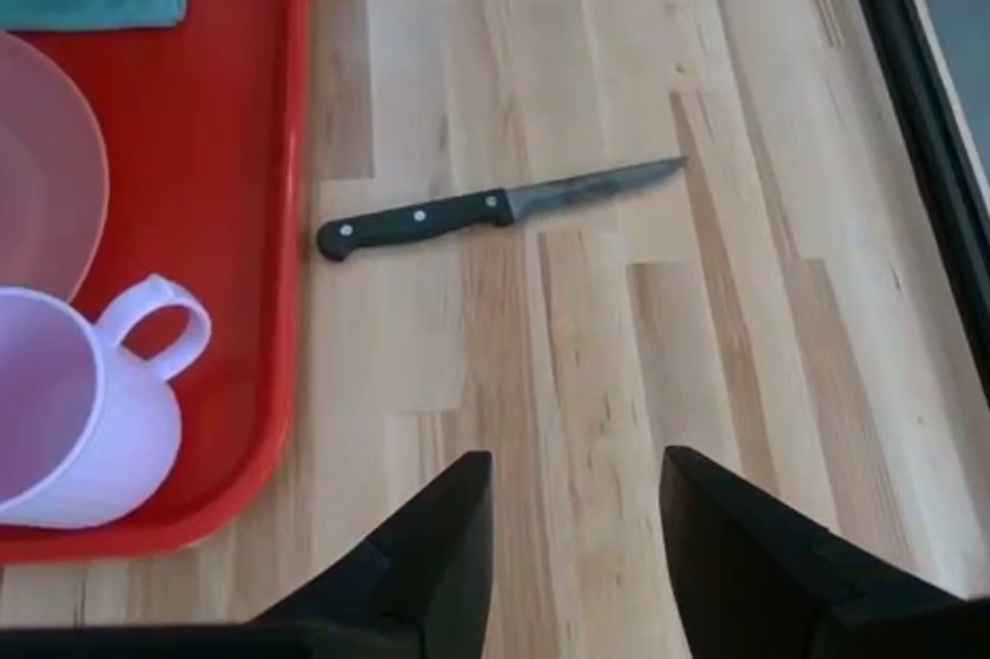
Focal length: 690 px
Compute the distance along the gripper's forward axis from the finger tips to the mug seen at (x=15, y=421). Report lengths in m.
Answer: Still 0.178 meters.
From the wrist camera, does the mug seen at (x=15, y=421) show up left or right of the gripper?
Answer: Left!
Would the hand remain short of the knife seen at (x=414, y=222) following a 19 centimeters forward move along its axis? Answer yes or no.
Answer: Yes
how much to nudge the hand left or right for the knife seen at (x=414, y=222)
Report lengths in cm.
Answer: Close to 6.1 centimeters to the left.
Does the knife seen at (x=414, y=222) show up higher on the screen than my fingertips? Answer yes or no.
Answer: Yes.
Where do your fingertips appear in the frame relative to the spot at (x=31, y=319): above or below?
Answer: In the frame, the fingertips are below the spot at (x=31, y=319).
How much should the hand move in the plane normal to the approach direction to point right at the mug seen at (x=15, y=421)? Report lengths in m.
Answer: Move 0.230 meters to the left and 0.076 meters down.
